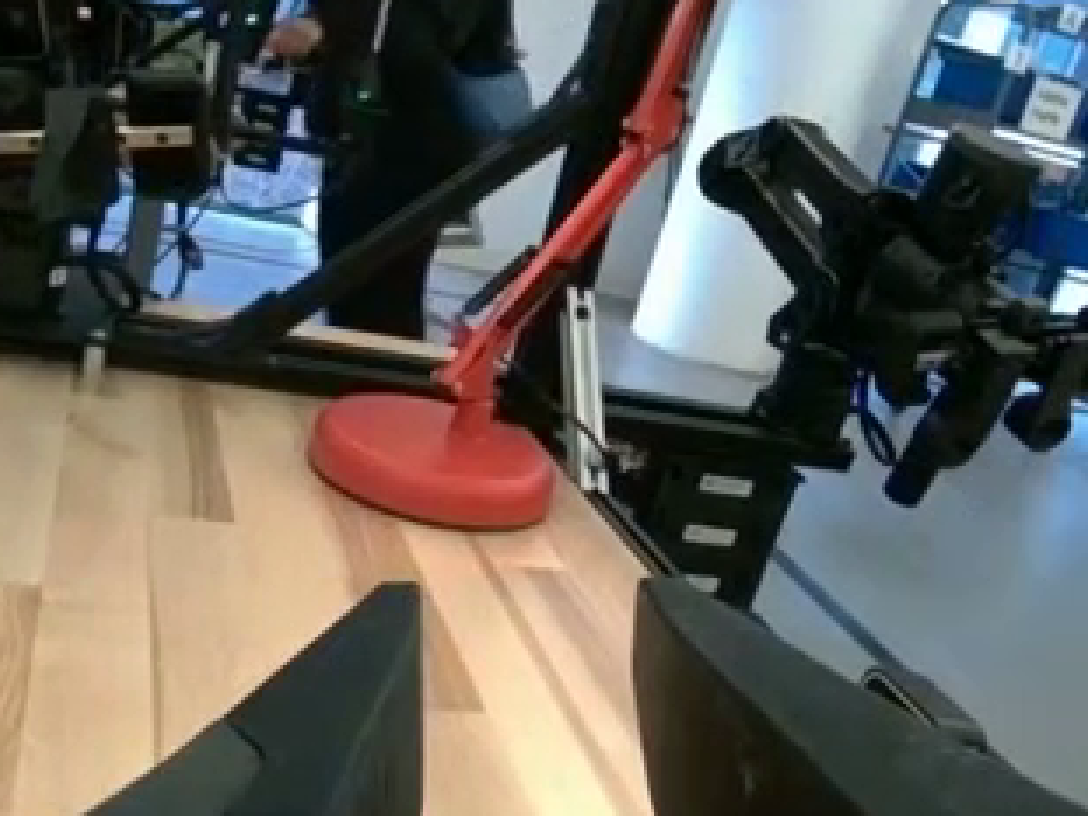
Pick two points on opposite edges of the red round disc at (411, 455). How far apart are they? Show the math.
True size ≈ 13.9 cm
Endpoints: (316, 431), (550, 490)
Size in the image = √((550 - 316)² + (490 - 431)²) = 241 px
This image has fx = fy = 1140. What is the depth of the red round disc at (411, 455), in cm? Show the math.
Depth = focal length × true size / size in the image = 1140 × 13.9 / 241 = 65.8 cm
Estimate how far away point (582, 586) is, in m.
0.599
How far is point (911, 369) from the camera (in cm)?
82.7
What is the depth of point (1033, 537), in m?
3.725
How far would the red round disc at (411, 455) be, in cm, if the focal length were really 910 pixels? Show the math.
Depth = focal length × true size / size in the image = 910 × 13.9 / 241 = 52.5 cm
